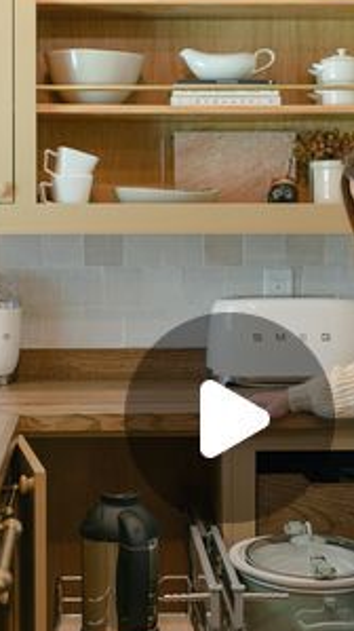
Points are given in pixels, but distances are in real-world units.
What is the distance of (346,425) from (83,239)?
3.45 ft

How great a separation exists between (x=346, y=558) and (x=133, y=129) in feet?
4.62

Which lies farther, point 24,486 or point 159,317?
point 159,317

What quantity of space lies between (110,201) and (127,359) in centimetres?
40

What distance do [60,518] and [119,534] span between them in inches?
29.2

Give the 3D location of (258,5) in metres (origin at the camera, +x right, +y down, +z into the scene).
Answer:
(0.19, -0.72, 3.46)

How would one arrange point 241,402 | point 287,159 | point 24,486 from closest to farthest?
point 24,486 → point 241,402 → point 287,159

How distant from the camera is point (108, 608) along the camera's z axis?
2884 millimetres

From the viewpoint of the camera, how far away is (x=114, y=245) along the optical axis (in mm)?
3797

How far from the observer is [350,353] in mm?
3246

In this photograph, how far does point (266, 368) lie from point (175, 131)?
31.2 inches

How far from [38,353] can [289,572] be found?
1.23 m

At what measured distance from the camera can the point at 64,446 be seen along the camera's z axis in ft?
11.8

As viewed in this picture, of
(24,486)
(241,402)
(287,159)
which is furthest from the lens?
(287,159)

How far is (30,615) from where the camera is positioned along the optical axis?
2.90 meters

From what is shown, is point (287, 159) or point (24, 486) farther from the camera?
point (287, 159)

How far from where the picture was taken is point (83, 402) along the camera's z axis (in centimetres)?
323

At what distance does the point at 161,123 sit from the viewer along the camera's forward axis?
12.3ft

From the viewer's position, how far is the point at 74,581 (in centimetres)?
336

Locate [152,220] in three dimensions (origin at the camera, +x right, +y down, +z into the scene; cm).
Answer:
(-6, -22, 342)

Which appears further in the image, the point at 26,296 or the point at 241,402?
the point at 26,296

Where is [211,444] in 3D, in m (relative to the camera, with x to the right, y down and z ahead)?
(0.07, 0.27, 3.06)

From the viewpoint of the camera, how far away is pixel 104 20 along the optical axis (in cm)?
373
